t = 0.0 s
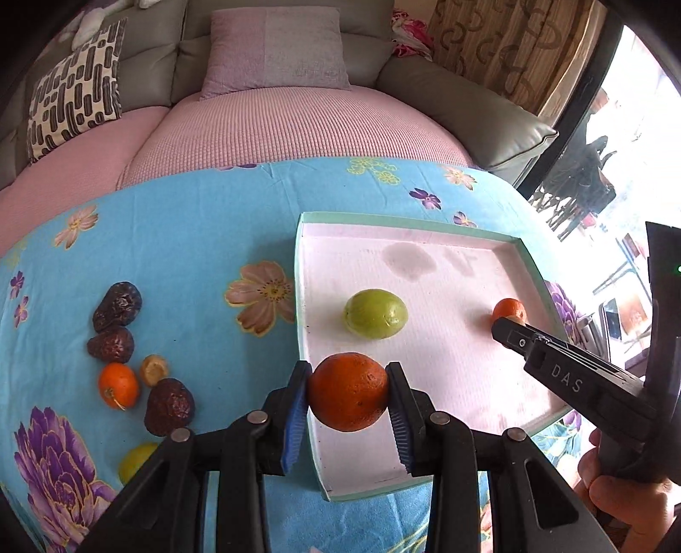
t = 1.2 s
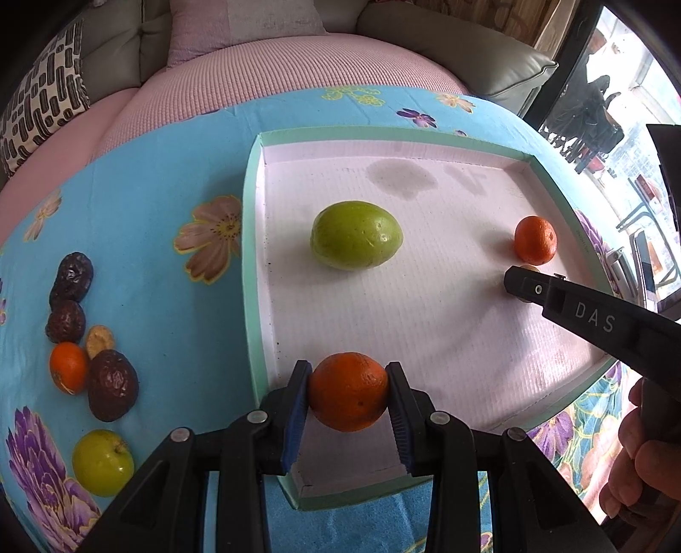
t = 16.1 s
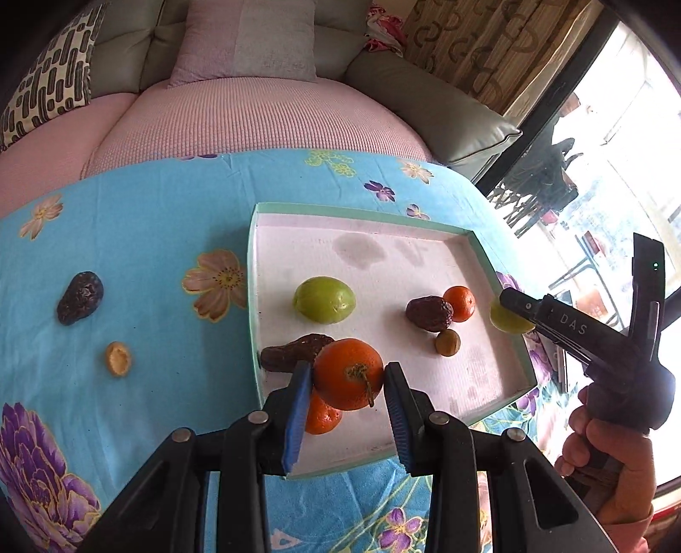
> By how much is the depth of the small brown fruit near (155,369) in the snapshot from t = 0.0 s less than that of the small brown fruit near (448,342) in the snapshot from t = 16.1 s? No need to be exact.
9 centimeters.
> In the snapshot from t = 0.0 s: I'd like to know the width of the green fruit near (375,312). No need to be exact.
~5 centimeters.
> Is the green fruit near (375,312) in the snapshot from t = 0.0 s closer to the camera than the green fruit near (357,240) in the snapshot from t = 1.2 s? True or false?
False.
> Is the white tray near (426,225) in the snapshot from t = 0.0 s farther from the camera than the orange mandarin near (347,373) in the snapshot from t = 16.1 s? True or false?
True.
